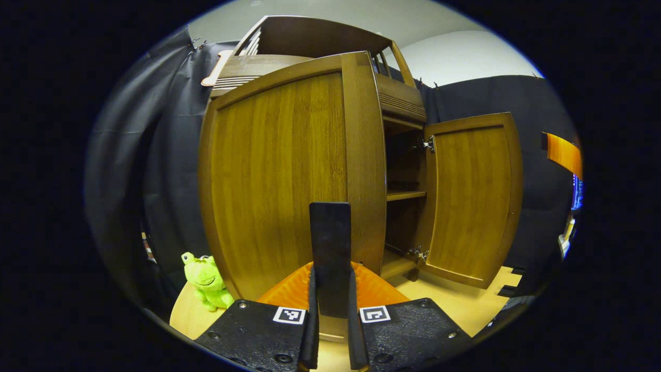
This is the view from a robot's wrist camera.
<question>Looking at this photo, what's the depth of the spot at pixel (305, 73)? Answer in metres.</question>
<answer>Approximately 0.145 m.</answer>
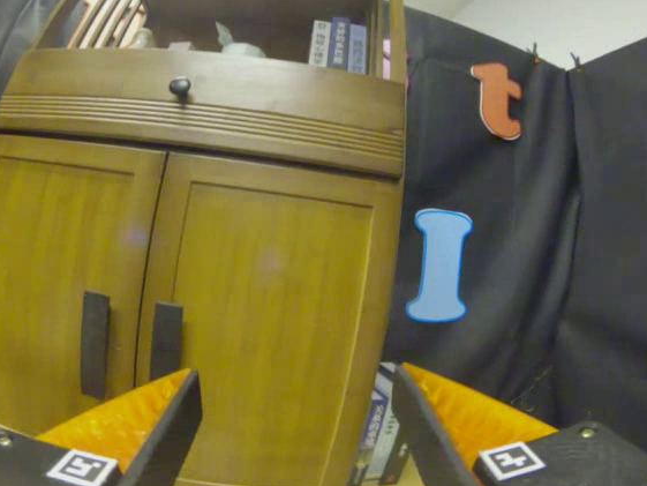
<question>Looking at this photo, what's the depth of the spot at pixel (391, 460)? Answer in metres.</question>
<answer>Approximately 0.582 m.</answer>
